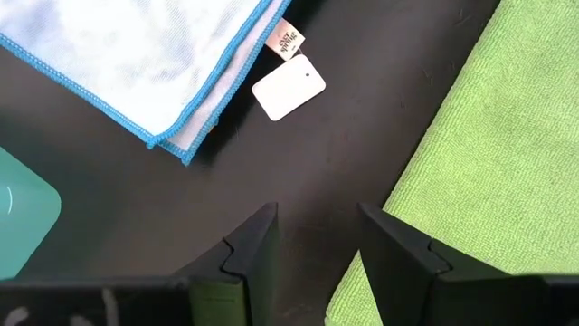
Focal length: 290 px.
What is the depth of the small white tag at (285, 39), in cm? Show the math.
Actual size: about 2.4 cm
Edge pixels: (276, 52), (294, 27)
Size in the image = sqrt((294 - 276)^2 + (52 - 27)^2) = 31 px
Depth = focal length * actual size / size in the image = 290 * 2.4 / 31 = 22.5 cm
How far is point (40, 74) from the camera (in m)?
0.253
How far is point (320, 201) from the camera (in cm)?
21.5
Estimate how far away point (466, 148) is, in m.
0.204
